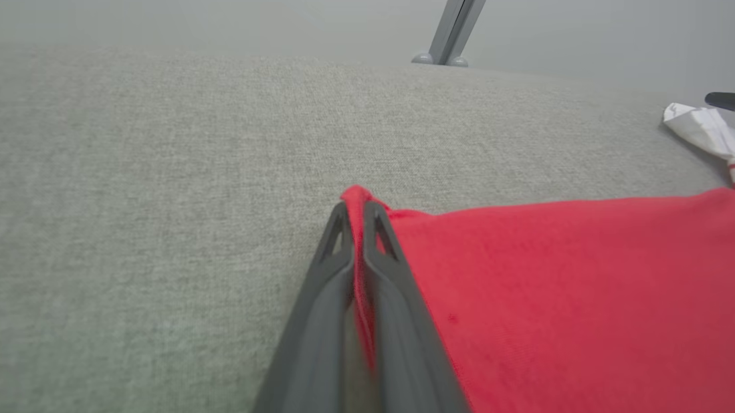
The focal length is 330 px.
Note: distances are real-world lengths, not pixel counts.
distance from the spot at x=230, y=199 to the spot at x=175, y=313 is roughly 2 inches
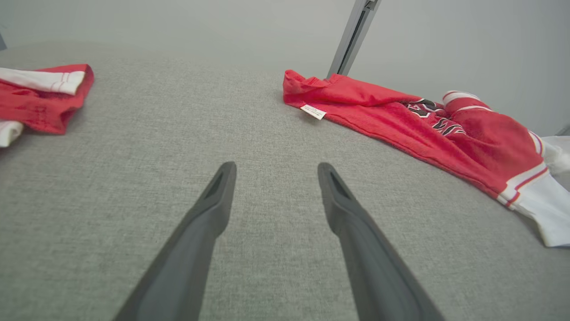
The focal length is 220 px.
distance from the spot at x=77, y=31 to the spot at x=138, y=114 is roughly 26 inches
